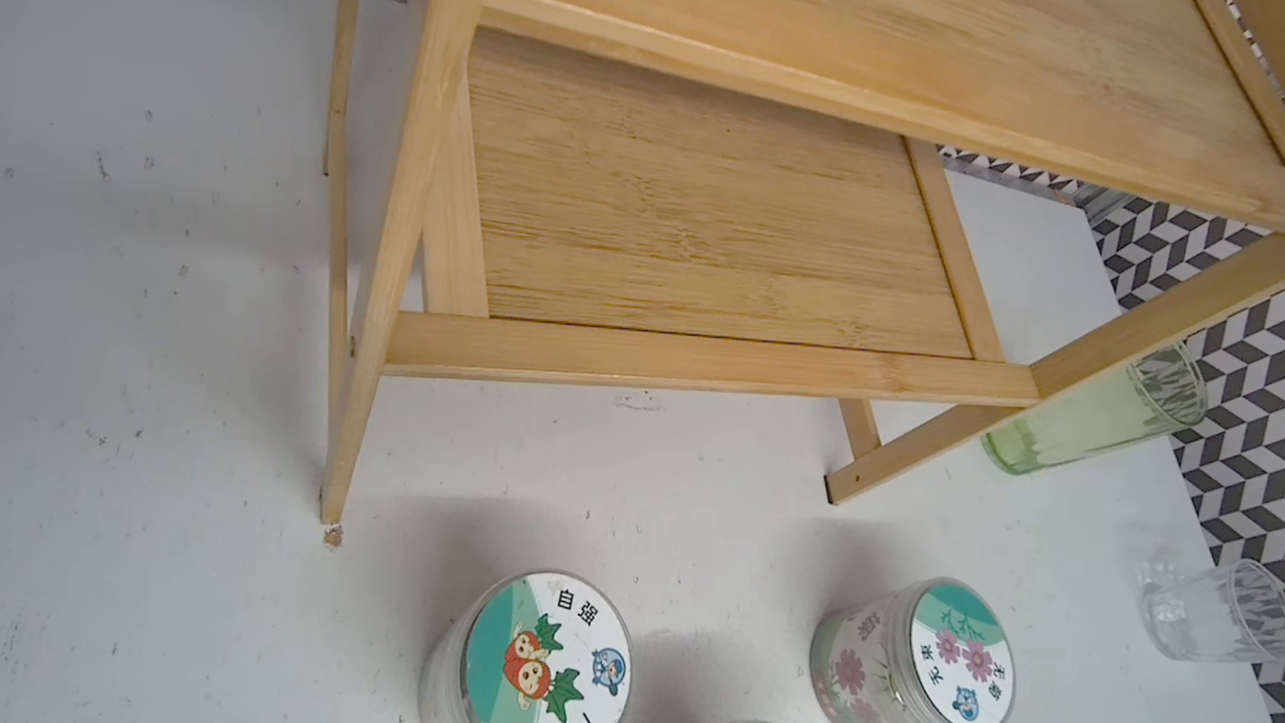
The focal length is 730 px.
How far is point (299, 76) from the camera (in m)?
0.48
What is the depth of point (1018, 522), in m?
0.60
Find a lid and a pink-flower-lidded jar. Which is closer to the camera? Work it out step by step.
Lid: at (544, 637), depth ~ 32.2 cm
Pink-flower-lidded jar: at (909, 656), depth ~ 40.7 cm
Compare the depths: 32.2 < 40.7
Closer: lid
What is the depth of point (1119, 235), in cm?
86.2
